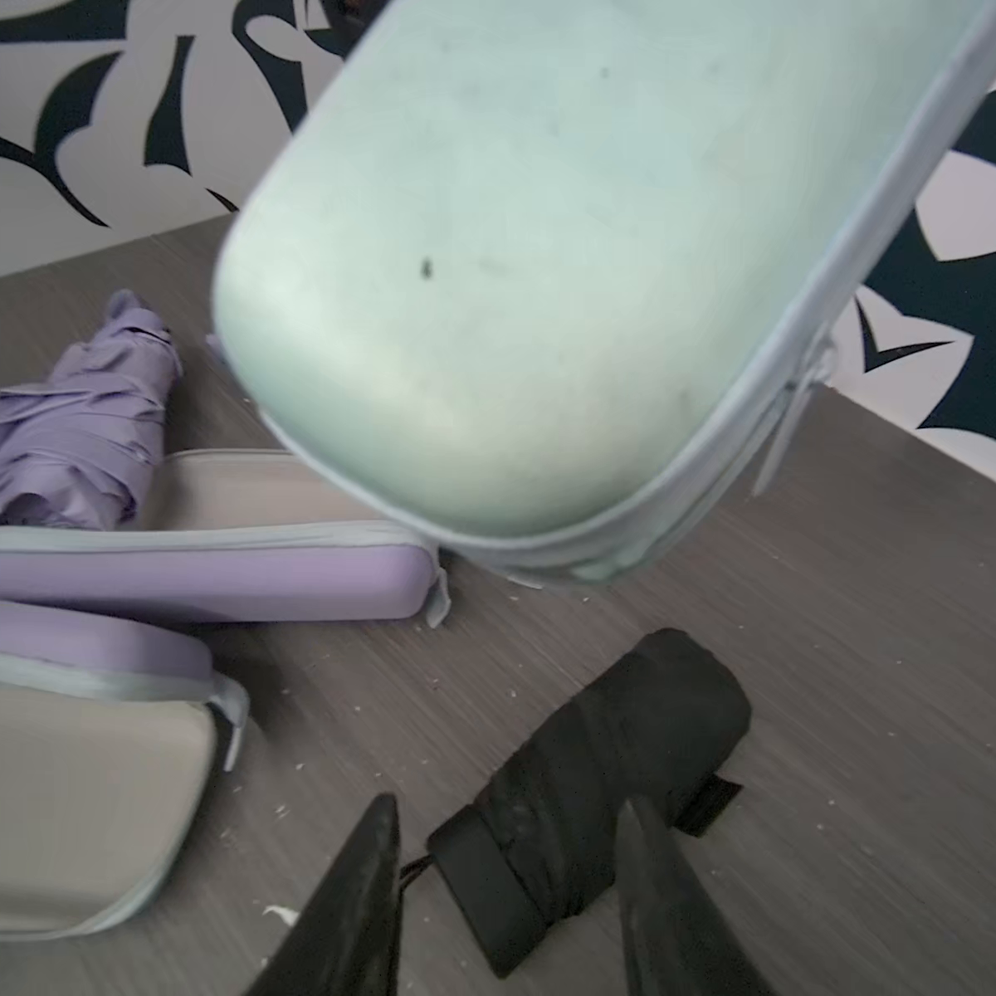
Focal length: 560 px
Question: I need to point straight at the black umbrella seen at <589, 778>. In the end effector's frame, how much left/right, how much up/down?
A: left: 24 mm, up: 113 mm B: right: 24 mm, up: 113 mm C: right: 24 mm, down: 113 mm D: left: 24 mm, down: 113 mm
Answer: C

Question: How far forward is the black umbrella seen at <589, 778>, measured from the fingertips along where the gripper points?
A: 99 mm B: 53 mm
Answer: A

